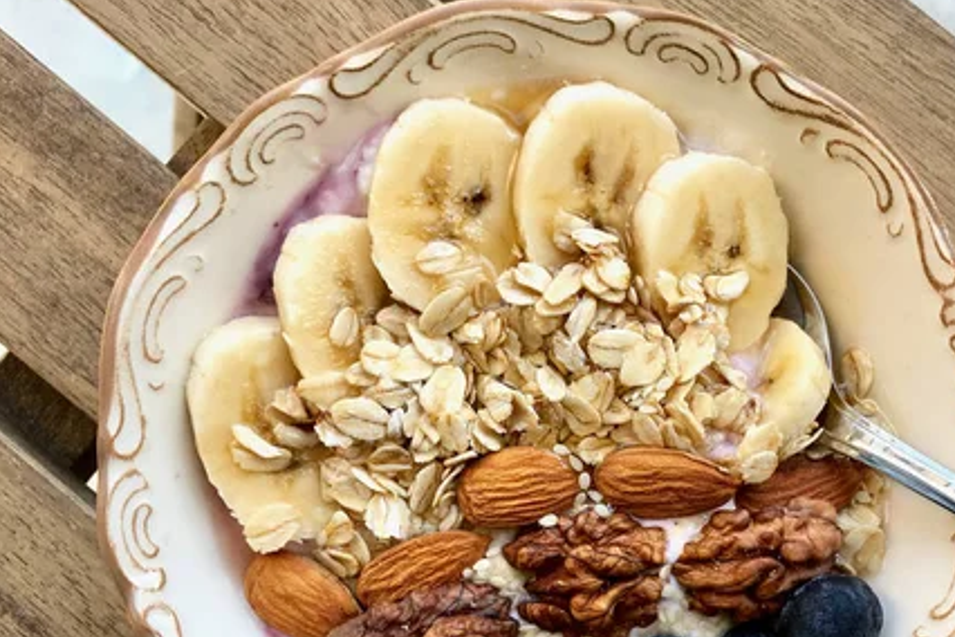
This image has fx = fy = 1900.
(1) camera to the banana slice near [243, 402] distance pls
[centimeters]
Solution: 34.8
(2) camera to the ceramic bowl near [859, 294] distance pls
[centimeters]
Solution: 35.9
(3) camera to pixel [913, 454] distance pls
[centimeters]
Solution: 35.0
(4) camera to pixel [570, 570] distance pls
[centimeters]
Solution: 34.8
(5) camera to pixel [536, 37] distance pls
[centimeters]
Solution: 34.5
(6) camera to pixel [588, 407] distance pls
[centimeters]
Solution: 34.8
